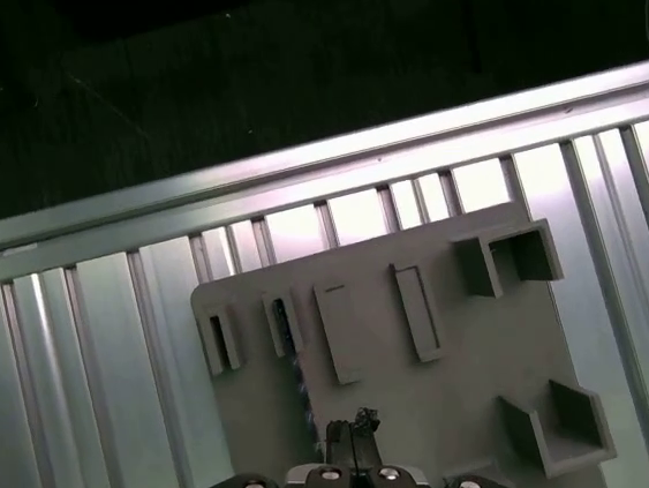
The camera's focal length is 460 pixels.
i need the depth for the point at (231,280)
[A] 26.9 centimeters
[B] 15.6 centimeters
[A]
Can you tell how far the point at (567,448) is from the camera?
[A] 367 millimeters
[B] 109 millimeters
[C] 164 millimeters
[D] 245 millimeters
[D]
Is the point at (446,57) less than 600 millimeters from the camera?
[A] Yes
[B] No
[B]
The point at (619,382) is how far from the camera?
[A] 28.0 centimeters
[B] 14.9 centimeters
[A]
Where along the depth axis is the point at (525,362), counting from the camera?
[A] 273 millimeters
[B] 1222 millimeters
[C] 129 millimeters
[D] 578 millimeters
[A]
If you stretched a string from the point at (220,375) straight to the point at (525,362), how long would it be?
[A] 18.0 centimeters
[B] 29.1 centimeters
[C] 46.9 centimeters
[A]
